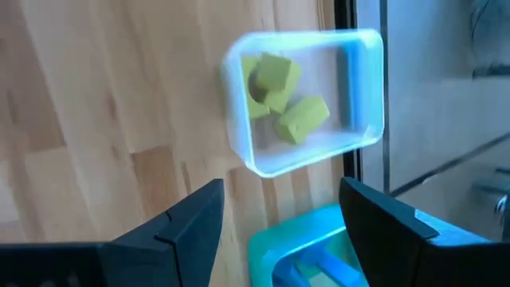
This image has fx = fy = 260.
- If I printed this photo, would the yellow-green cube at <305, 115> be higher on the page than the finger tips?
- yes
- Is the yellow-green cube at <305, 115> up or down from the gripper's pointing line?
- down
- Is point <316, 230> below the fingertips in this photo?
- yes
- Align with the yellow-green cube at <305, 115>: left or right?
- right
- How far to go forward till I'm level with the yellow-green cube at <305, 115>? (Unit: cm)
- about 20.2 cm
